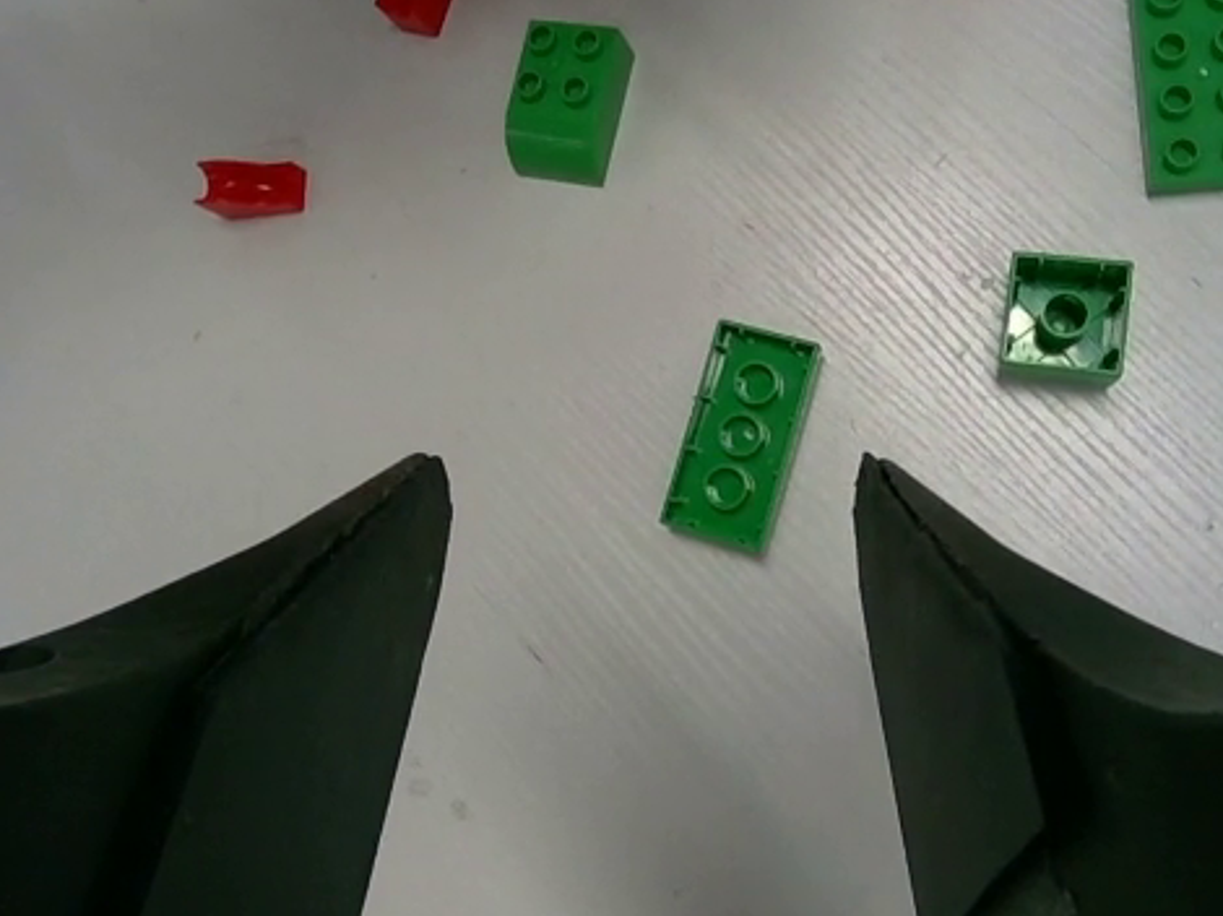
**Question:** Find the true width of the small green brick near (573, 66). Give it in cm. Format: JSON
**Answer:** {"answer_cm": 3.6}

**Question:** Could you estimate how far the small green brick near (573, 66) is from the camera, in cm? Format: JSON
**Answer:** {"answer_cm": 32.7}

**Question:** Could you tell me how long the small green brick near (573, 66) is in the real world, in cm? Format: JSON
**Answer:** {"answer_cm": 5.1}

